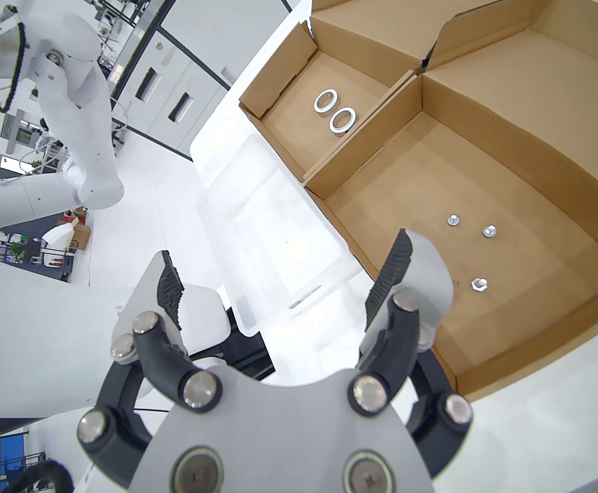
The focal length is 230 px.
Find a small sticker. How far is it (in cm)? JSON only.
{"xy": [316, 288], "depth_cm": 32.1}
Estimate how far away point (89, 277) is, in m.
3.378
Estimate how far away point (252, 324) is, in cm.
33.0
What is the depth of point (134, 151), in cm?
351.8
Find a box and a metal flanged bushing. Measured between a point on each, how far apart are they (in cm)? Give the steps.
Box: at (81, 233), depth ≈ 360.0 cm
Metal flanged bushing: at (337, 130), depth ≈ 39.9 cm
Gap across the image ≈ 347.1 cm
Depth gap = 360.0 − 39.9 = 320.1 cm
Total distance = √(gap across the image² + depth gap²) = √(347.1² + 320.1²) = 472.2 cm
